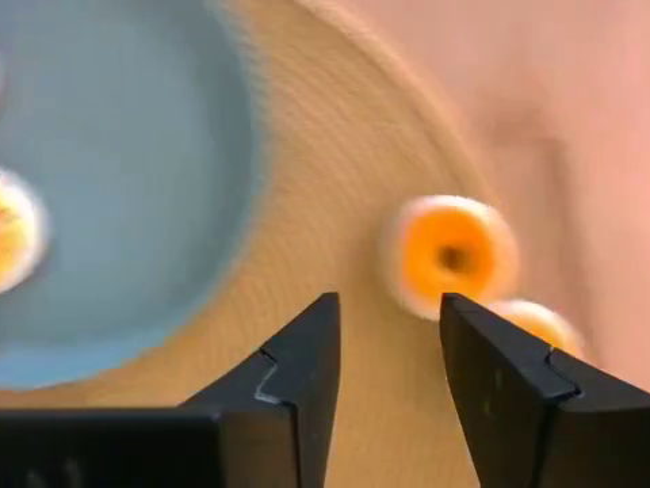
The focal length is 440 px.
Q: If I'm looking through this camera, how far away is pixel (217,460)?
[A] 3.5 cm [B] 12.6 cm [C] 6.6 cm [D] 24.0 cm
A: A
Q: How far away does pixel (439,424) sit from the point where this was shot?
[A] 18.2 cm [B] 8.5 cm [C] 39.3 cm
A: A
Q: I'd like the distance from the camera to pixel (608,347).
[A] 30.2 cm [B] 10.9 cm [C] 18.2 cm [D] 6.6 cm
A: C
Q: Report the depth value at pixel (274,88).
[A] 19.3 cm [B] 37.9 cm
A: A
Q: Camera distance of pixel (31,137)?
[A] 19.1 cm [B] 10.4 cm [C] 5.6 cm [D] 3.1 cm
A: A
Q: Depth reading at pixel (369,309)?
[A] 10.2 cm [B] 18.6 cm [C] 33.9 cm
A: B
Q: Camera distance of pixel (543,265)?
[A] 9.9 cm [B] 18.5 cm
A: B
